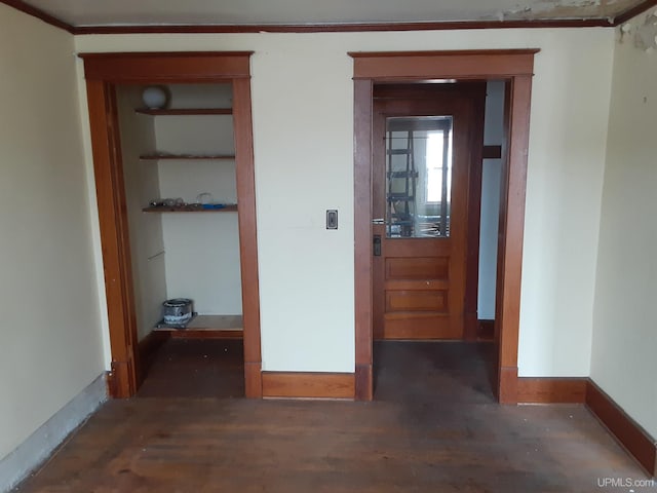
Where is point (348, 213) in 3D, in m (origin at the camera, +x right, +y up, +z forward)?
(0.11, 0.19, 2.75)

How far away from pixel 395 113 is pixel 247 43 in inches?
52.1

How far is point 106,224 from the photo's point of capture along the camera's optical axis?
9.18 ft

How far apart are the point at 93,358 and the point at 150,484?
97 centimetres

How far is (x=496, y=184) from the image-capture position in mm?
3670

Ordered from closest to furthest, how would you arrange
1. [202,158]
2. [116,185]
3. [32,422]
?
[32,422] → [116,185] → [202,158]

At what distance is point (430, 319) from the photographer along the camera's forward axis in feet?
12.7

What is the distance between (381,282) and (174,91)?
2.18 metres

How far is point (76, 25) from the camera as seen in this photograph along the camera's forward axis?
8.48 ft

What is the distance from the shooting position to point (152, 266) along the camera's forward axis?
371cm

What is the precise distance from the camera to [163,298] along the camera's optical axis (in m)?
3.94

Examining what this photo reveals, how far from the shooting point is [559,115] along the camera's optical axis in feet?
8.49

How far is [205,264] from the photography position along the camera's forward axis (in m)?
3.96

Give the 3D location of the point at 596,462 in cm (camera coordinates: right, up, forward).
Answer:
(128, -103, 228)

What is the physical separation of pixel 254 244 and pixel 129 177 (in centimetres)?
120

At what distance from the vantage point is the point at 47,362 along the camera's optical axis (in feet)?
7.90

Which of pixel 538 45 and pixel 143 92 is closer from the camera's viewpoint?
pixel 538 45

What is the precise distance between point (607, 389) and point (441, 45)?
6.79 feet

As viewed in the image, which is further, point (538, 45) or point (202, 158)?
point (202, 158)

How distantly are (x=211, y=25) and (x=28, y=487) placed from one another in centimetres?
243

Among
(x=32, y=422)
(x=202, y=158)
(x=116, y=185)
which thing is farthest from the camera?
(x=202, y=158)

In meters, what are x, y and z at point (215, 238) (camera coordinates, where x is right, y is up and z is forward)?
(-0.93, 0.06, 3.93)

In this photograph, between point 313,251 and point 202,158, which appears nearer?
point 313,251
